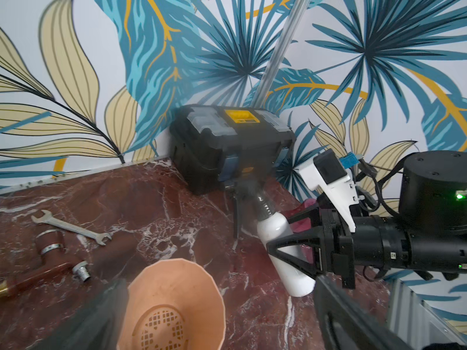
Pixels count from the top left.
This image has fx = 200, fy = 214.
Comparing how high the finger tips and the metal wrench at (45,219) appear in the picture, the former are lower.
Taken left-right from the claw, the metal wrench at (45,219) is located 34.0 centimeters to the left.
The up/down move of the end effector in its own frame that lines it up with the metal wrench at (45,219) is 15.9 centimeters down.
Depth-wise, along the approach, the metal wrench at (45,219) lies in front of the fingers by 24.3 centimeters.
